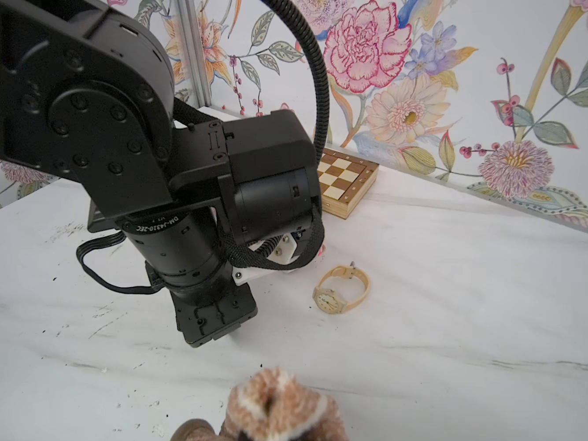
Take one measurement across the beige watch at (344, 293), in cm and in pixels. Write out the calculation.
Actual size ≈ 5.6 cm
Opposite edges: (325, 274), (357, 305)
Size in the image = √((357 - 325)² + (305 - 274)²) = 45 px
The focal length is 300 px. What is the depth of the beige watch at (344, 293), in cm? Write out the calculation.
Depth = focal length · actual size / size in the image = 300 · 5.6 / 45 = 37.3 cm
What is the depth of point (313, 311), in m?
0.36
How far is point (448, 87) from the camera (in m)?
0.47
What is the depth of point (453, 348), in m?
0.32
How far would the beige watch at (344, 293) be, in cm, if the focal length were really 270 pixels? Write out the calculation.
Depth = focal length · actual size / size in the image = 270 · 5.6 / 45 = 33.6 cm
